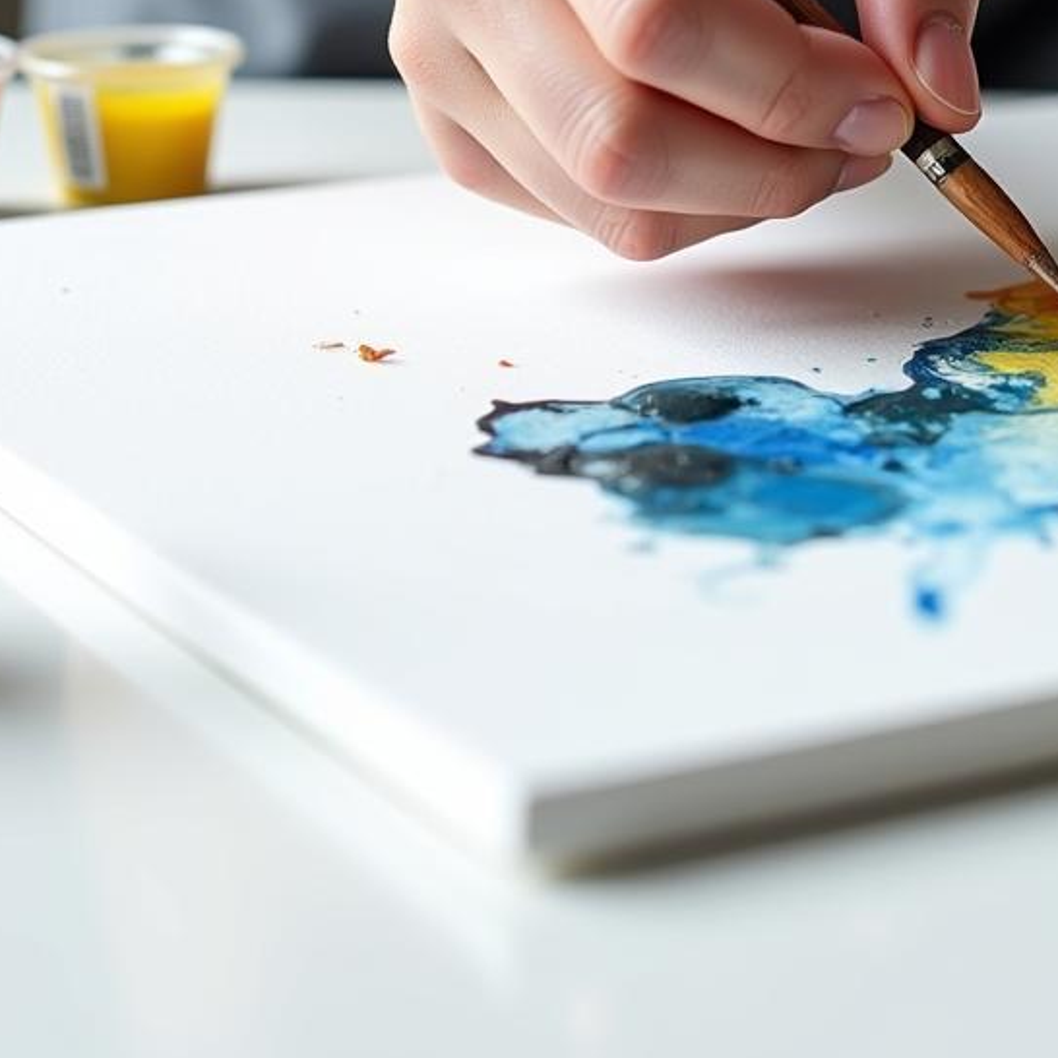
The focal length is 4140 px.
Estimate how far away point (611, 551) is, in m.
0.558
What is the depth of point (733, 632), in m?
0.534
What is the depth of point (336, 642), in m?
0.533
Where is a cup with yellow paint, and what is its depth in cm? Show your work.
Pixel: (130, 107)
Edge pixels: (47, 136), (241, 59)
Apparent size = √((241 − 47)² + (136 − 59)²) = 209 px
Physical size ≈ 3.9 cm
Distance from the camera = focal length × physical size ÷ apparent size = 4140 × 3.9 ÷ 209 = 77.3 cm
